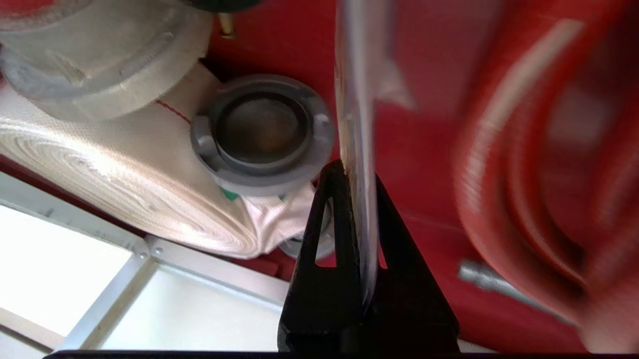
**Question:** Does point (x=439, y=234) lie beyond 100 cm of the camera?
1) No
2) Yes
**Answer:** 1) No

**Question:** Where along the depth axis is the grey coupling at (x=262, y=130), counting from the camera?
1) 25.8 cm
2) 44.1 cm
3) 15.1 cm
4) 75.5 cm
**Answer:** 1) 25.8 cm

**Question:** What distance separates point (x=99, y=55) from the camera?
1) 14.4 cm
2) 8.1 cm
3) 25.7 cm
4) 4.6 cm
**Answer:** 1) 14.4 cm

**Question:** Kindly provide the distance between the grey coupling at (x=262, y=130) and point (x=549, y=248).
1) 21.0 cm
2) 11.1 cm
**Answer:** 1) 21.0 cm

**Question:** Checking: how far is point (x=99, y=55) from point (x=22, y=239)?
1) 251.8 cm
2) 59.0 cm
3) 520.0 cm
4) 121.9 cm
**Answer:** 2) 59.0 cm

**Question:** What's the straight distance from point (x=439, y=234) over to point (x=235, y=174)?
1) 5.2 cm
2) 33.0 cm
3) 17.9 cm
4) 9.7 cm
**Answer:** 2) 33.0 cm

